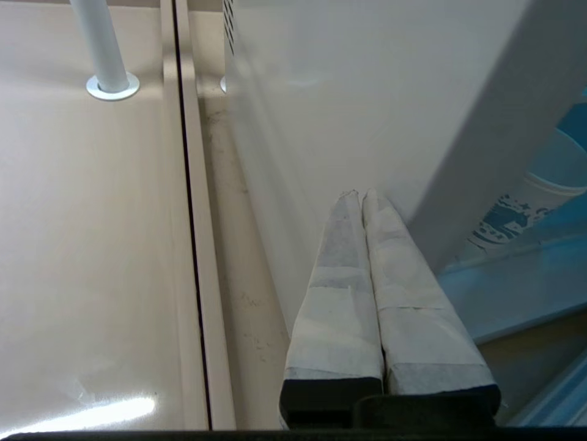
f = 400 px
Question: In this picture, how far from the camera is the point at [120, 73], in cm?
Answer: 52.9 cm.

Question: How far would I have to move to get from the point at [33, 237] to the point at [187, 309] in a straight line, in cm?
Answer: Just about 17.1 cm.

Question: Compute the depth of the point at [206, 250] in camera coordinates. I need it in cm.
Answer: It's roughly 39.0 cm from the lens.

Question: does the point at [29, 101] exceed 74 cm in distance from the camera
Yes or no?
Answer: no

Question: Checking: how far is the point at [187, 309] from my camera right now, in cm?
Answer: Roughly 34.3 cm from the viewpoint.

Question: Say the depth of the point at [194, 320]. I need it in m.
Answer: Looks like 0.339 m.

